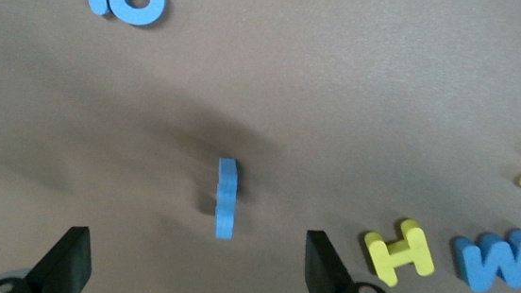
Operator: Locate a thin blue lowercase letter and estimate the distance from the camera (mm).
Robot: column 227, row 198, 168 mm
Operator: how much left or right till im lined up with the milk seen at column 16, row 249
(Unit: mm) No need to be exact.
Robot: I'd need a view that shows the milk, and this one doesn't.
